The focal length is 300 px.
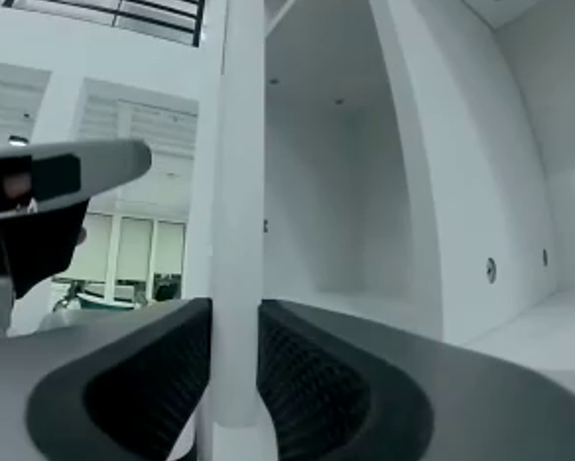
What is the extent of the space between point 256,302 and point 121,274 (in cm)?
658.7

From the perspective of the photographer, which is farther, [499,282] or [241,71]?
[499,282]

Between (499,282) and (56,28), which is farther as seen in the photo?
(56,28)

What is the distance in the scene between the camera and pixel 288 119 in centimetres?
44.5

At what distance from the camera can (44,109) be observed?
1.26 meters

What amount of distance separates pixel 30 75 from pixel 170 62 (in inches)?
37.59

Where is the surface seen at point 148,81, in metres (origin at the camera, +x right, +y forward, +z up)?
(-0.880, 1.604, 0.931)

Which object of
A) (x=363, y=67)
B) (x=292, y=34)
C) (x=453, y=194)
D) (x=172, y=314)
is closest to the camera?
(x=172, y=314)

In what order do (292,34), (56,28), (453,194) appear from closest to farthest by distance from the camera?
(453,194), (292,34), (56,28)

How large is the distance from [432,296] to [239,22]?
0.16 m

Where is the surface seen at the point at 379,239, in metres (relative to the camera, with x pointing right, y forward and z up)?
(0.141, 0.469, -0.016)

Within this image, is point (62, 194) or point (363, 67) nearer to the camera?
point (62, 194)

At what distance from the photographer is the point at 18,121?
216.8 cm

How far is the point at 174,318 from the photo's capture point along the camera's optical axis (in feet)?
0.31

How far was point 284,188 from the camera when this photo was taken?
0.43 meters

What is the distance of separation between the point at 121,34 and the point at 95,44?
19.5cm

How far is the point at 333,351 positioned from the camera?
0.08 m

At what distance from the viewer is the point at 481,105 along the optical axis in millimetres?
198

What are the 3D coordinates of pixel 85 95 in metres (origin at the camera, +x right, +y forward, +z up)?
(-1.293, 1.507, 0.827)

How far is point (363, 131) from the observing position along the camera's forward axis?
0.49m

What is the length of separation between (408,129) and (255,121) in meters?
0.09

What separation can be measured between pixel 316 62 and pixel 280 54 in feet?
0.17

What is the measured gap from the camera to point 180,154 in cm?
302.3
